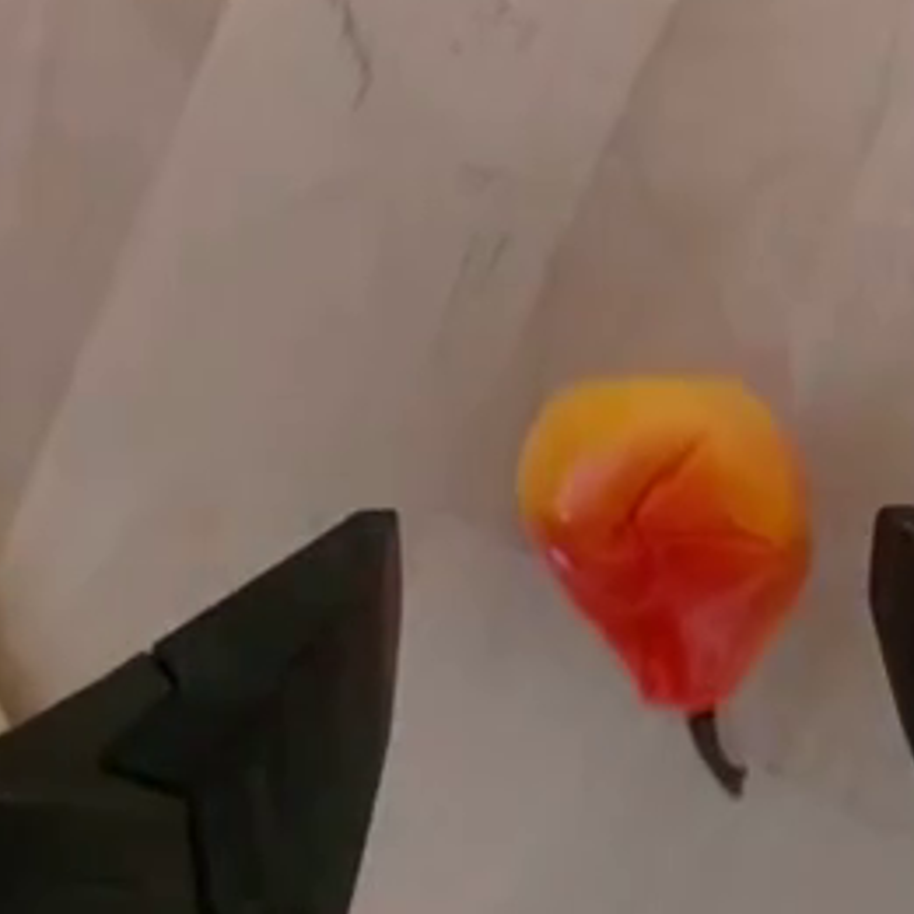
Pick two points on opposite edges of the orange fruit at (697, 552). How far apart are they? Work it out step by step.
Physical size ≈ 2.5 cm
Edges: (597, 626), (804, 476)
Size in the image = √((804 − 597)² + (626 − 476)²) = 256 px
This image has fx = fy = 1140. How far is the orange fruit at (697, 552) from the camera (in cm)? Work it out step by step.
Depth = focal length × physical size / size in the image = 1140 × 2.5 / 256 = 11.1 cm
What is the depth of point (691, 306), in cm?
13.0
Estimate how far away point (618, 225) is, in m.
0.13
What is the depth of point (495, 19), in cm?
13.1
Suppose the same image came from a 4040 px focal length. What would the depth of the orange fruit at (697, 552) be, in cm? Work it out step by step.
Depth = focal length × physical size / size in the image = 4040 × 2.5 / 256 = 39.5 cm
